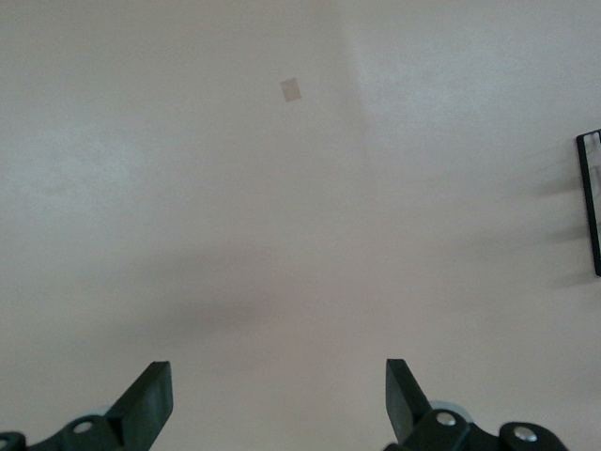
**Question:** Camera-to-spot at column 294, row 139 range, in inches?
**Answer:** I'd estimate 21.0 inches.

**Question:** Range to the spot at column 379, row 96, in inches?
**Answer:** Approximately 20.6 inches.

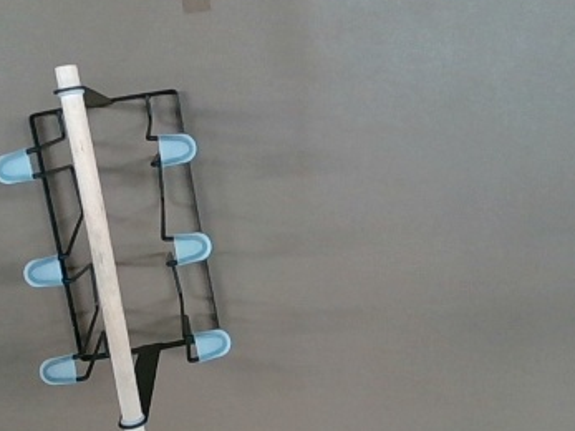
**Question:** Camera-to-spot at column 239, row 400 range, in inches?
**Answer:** I'd estimate 23.7 inches.

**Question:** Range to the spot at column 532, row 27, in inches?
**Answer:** Approximately 23.5 inches.

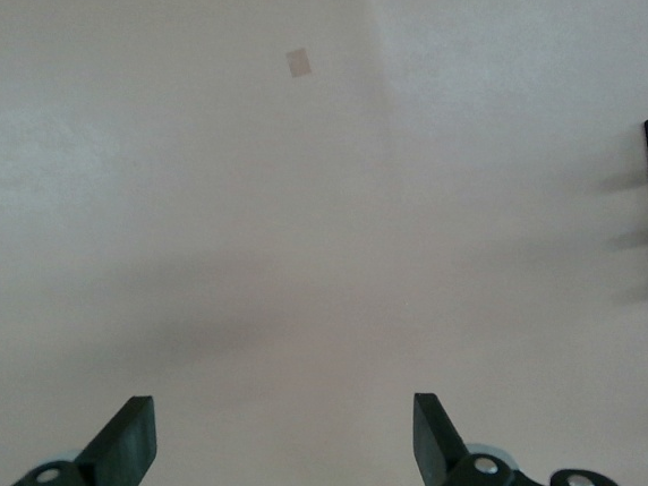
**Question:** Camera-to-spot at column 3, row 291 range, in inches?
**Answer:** I'd estimate 22.0 inches.

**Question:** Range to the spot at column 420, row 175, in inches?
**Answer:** Approximately 21.4 inches.

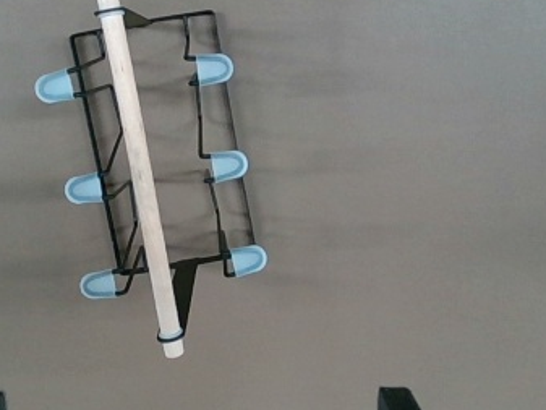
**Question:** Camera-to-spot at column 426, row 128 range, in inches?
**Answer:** I'd estimate 23.1 inches.

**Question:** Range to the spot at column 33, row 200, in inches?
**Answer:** Approximately 22.6 inches.

